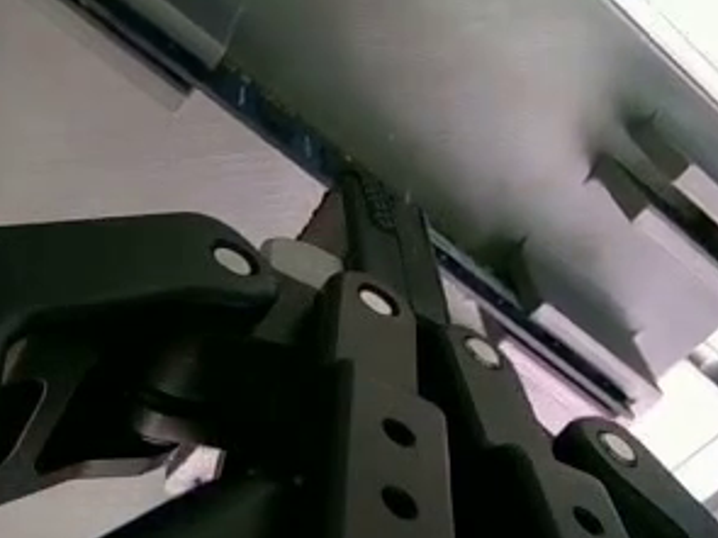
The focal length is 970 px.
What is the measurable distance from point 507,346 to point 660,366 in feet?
0.172

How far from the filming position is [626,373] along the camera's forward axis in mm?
193

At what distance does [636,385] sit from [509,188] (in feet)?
0.153

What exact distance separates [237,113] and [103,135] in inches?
1.68

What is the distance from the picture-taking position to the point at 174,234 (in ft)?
0.382

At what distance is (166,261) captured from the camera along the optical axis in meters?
0.111

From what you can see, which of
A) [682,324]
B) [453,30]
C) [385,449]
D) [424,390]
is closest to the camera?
[385,449]

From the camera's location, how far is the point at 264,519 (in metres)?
0.086

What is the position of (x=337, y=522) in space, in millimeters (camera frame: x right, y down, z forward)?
(-2, 21, 79)

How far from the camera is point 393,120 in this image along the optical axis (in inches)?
7.56

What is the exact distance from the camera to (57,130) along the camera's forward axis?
0.622 feet

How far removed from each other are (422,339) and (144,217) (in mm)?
41

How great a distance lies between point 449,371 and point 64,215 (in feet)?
0.351

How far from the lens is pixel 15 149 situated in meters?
0.191

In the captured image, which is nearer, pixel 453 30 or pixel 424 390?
pixel 424 390

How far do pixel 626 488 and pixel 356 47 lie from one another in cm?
10.2

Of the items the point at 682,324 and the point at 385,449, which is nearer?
the point at 385,449

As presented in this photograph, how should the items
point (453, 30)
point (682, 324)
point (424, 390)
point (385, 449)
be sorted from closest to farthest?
point (385, 449), point (424, 390), point (453, 30), point (682, 324)

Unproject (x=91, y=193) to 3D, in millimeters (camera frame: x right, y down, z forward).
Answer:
(-55, -16, 196)

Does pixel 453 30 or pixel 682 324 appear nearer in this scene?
pixel 453 30

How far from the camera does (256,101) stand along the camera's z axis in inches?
6.87

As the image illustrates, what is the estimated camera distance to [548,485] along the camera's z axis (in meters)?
0.101

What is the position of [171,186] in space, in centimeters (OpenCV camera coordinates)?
(-3.9, -1.7, 19.6)
